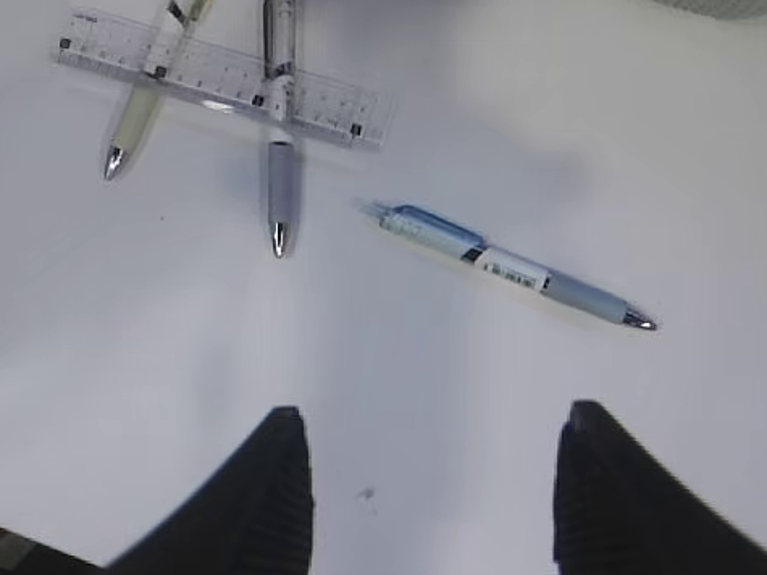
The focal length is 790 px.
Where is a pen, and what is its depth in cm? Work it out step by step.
Position in the image: (407, 222)
Edge pixels: (367, 204), (656, 325)
Apparent size = √((656 − 367)² + (325 − 204)²) = 313 px
Physical size ≈ 14.8 cm
Distance from the camera = focal length × physical size / apparent size = 790 × 14.8 / 313 = 37.4 cm
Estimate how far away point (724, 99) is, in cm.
38.9
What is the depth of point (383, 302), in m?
0.379
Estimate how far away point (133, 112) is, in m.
0.390
